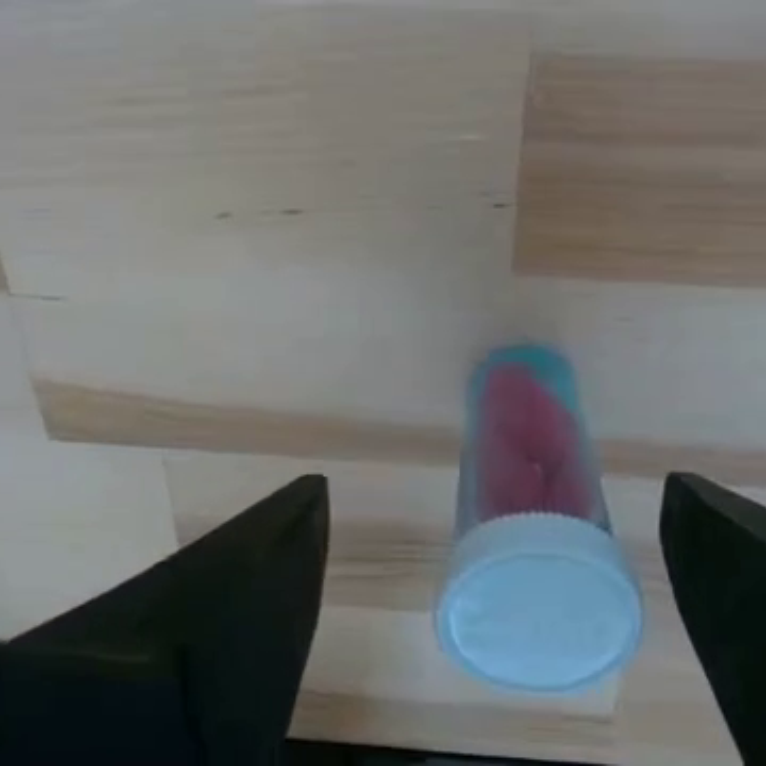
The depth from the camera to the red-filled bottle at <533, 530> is 3.3 inches.
